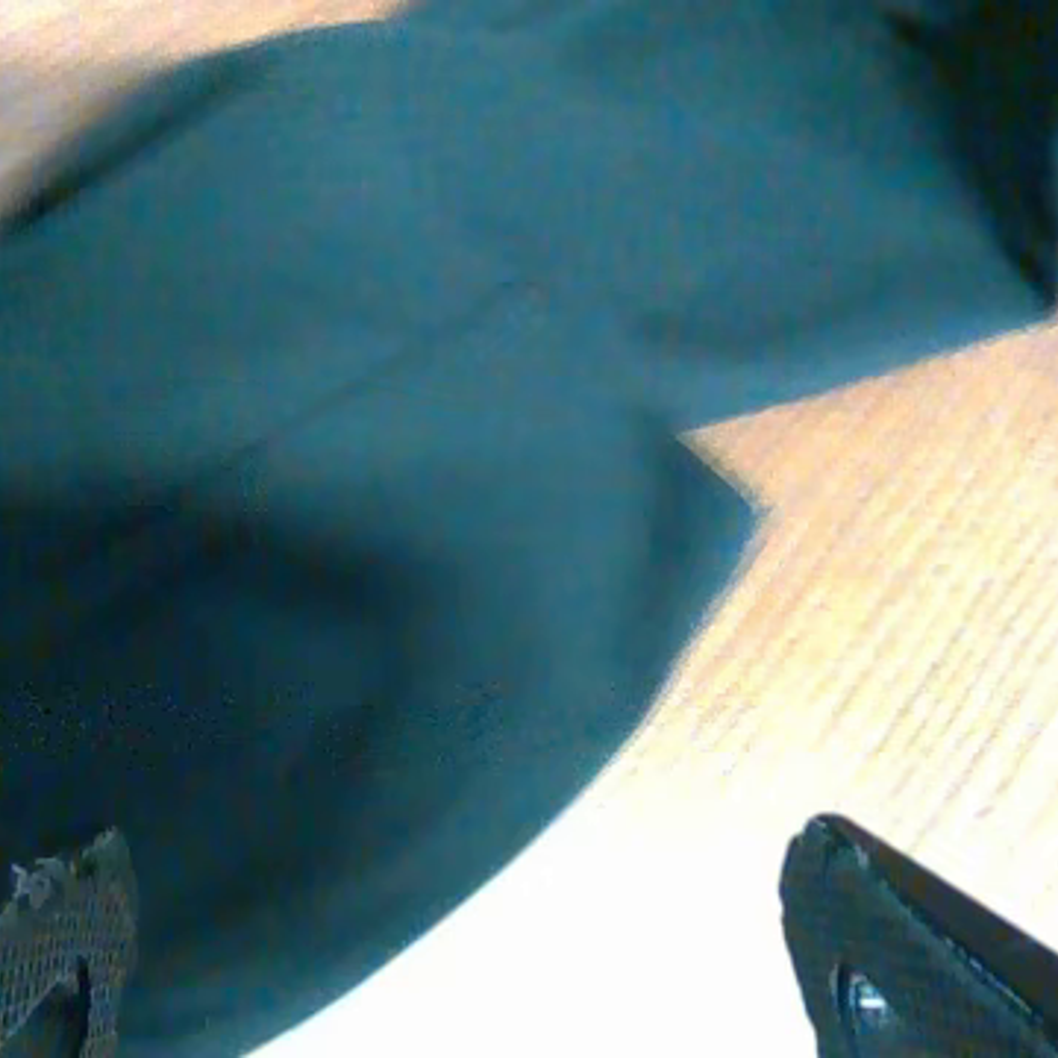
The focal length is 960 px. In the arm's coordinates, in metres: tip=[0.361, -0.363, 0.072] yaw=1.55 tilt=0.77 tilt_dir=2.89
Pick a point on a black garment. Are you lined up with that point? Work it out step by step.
Black garment: at (216, 559)
Going straight down, the gripper lands at: (363, 841)
Error right in the picture ≈ -0.029 m
Error up in the picture ≈ 0.050 m
Picture right, in the arm's axes = (cos(yaw), sin(yaw)) = (cos(1.55), sin(1.55)) = (0.021, 1.000)
Picture up, in the arm's axes = (-sin(yaw), cos(yaw)) = (-1.000, 0.021)
Move = error right * picture right + error up * picture up = -0.029 * (0.021, 1.000) + 0.050 * (-1.000, 0.021) = (-0.051, -0.028) m
Goal = tip + move = (0.361, -0.363) + (-0.051, -0.028) = (0.310, -0.391) m
Distance to move = sqrt((-0.051)^2 + (-0.028)^2) = 0.058 m
Lined up (within 0.02 m)? 0.058 >= 0.02, so no
